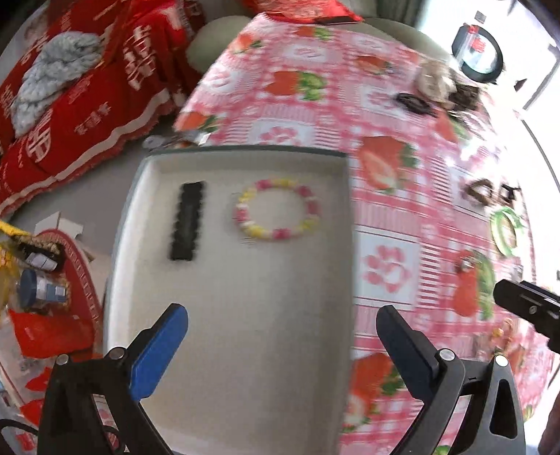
**Tell me if the black comb-like clip at 188,221 is nearer to the camera than 30 cm.**
Yep

**For this image, determine the depth of the tray at 241,320.**
17.6 cm

**Which would the camera see as farther away: the surface at 196,320 or the surface at 292,156?**
The surface at 292,156

**Report the depth value at the surface at 130,245.**
19.4 cm

**Is the camera more than 63 cm away from the surface at 273,50?**
Nope

